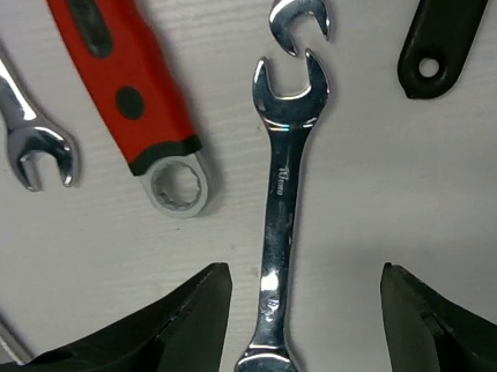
Operator: From the camera's view, to which side is the red-handled wrench near (116, 53) displaced from the gripper, left or right? Return JSON.
Robot: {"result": "left"}
Operator: If this photo were flipped left-to-right, would the thin wrench near (290, 117) be to the left or right of the red-handled wrench near (116, 53)? Return JSON.
Robot: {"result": "left"}
Operator: If the image is covered over from the top downward, is the red-handled wrench near (116, 53) hidden before the thin wrench near (290, 117)? Return JSON.
Robot: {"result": "yes"}
